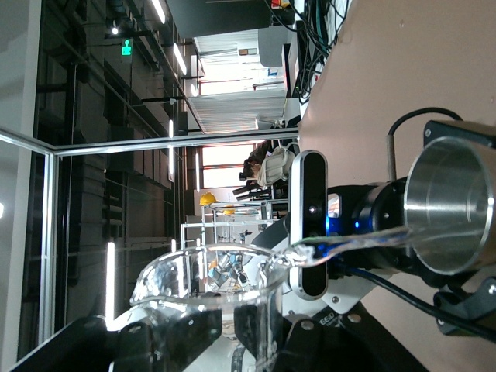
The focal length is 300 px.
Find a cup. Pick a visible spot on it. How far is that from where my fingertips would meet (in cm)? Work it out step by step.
Where the fingertips would meet: pixel (229, 296), depth ≈ 16.4 cm
Cup: pixel (211, 298), depth ≈ 10.3 cm
Ahead = object depth - fingertip depth = 10.3 - 16.4 = -6.1 cm
Right of the fingertips ≈ -0.2 cm
Down from the fingertips ≈ -2.1 cm
Straight-line distance = sqrt(ahead^2 + right^2 + down^2) = sqrt((-6.1)^2 + (-0.2)^2 + (-2.1)^2) = 6.5 cm
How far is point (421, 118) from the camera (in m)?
0.386
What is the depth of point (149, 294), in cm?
11.9
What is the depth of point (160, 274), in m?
0.128
